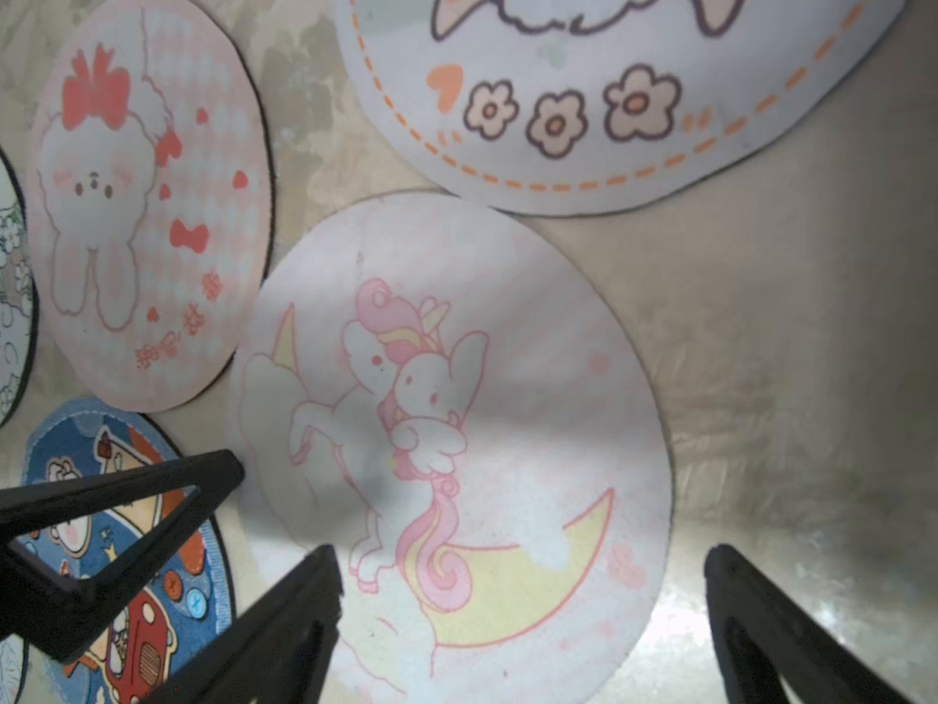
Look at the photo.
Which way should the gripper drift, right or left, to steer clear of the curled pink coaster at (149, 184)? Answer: Right
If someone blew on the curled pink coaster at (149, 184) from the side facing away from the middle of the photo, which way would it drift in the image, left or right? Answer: Right
